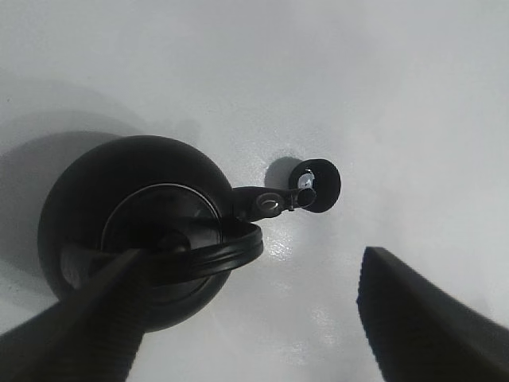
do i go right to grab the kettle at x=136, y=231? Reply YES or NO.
NO.
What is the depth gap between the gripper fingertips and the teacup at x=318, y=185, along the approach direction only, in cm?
Only counting the approach direction, the teacup at x=318, y=185 is forward of the fingertip plane by 23.2 cm.
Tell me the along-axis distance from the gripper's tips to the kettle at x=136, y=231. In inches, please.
Projected onto the approach axis, the distance from the fingertips to the kettle at x=136, y=231 comes to 3.5 in.
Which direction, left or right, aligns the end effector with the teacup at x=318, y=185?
Compared with the jaws, the teacup at x=318, y=185 is off to the right.
